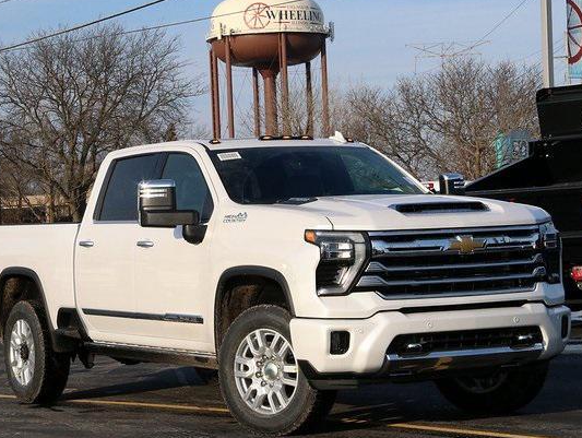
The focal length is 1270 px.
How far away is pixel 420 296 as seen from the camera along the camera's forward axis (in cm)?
747

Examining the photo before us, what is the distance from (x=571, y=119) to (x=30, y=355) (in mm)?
8269

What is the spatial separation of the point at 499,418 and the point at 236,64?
51.9 meters

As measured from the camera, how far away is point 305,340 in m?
7.39

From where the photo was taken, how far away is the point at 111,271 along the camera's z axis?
9275mm

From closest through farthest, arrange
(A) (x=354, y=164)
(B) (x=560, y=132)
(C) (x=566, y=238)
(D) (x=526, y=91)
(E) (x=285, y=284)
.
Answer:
(E) (x=285, y=284), (A) (x=354, y=164), (C) (x=566, y=238), (B) (x=560, y=132), (D) (x=526, y=91)

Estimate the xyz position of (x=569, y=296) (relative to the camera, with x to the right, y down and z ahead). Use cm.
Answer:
(292, 81, 1338)

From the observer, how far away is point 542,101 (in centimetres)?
1597

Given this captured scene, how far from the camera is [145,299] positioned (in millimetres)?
8919

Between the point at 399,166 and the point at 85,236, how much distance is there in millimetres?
2438

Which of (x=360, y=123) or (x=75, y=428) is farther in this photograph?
(x=360, y=123)

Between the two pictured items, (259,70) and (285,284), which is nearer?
(285,284)

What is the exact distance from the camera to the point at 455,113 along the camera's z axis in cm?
5765

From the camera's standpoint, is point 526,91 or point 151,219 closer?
point 151,219

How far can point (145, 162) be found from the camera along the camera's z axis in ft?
31.2

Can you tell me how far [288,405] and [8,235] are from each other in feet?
12.9

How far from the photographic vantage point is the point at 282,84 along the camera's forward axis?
5572cm

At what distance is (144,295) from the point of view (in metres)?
8.93

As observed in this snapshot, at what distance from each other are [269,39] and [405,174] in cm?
4852

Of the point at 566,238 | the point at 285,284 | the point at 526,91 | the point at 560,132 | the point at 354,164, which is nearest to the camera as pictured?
the point at 285,284

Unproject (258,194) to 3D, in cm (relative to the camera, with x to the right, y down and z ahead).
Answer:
(-22, -16, 871)

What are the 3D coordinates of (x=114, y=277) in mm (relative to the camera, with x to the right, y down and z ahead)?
(-1288, 429, 9260)

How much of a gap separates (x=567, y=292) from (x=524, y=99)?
143 ft
